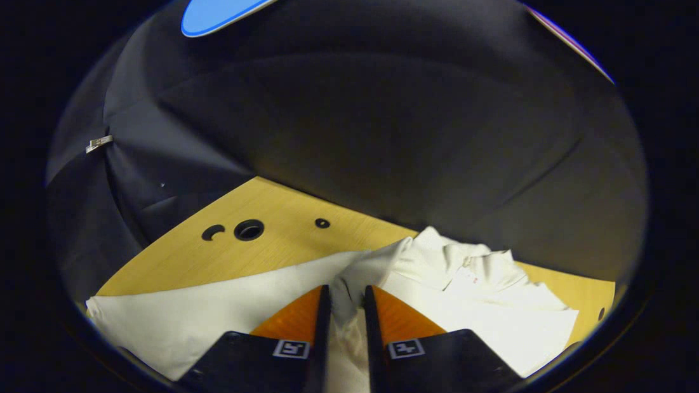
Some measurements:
In this image, the depth of point (334, 246) is roughly thirty-one centimetres.
The camera sees point (294, 141) at a depth of twenty-nine centimetres.
The camera is separated from point (492, 113) by fifteen centimetres.
Seen from the camera, of point (463, 123) and point (228, 268) the further one is point (228, 268).
The estimated depth of point (241, 121) from the camera is twenty-eight centimetres.
The photo places point (202, 218) at a depth of thirty-two centimetres.
The 3D distance between point (492, 113) and point (241, 121) comes to thirty-five centimetres.
